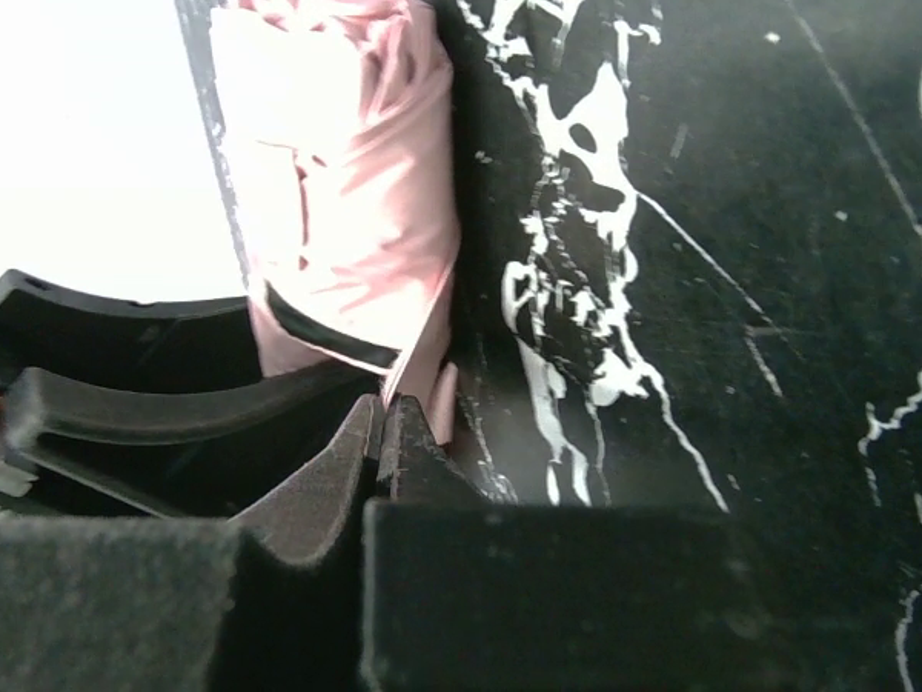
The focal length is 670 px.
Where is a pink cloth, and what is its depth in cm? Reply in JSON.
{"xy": [332, 65], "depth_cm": 14.7}
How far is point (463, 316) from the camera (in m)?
0.20
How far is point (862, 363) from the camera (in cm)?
8.8
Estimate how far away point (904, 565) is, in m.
0.09
